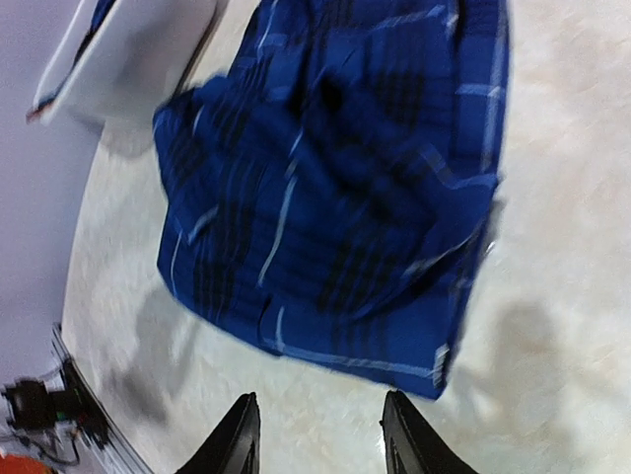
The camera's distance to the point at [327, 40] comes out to 8.5 inches.
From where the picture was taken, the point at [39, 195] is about 19.4 inches away.
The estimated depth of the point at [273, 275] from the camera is 7.4 inches.
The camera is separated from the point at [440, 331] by 5.8 inches.
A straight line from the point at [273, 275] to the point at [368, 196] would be 2.8 inches long.
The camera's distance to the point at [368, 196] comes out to 6.3 inches.
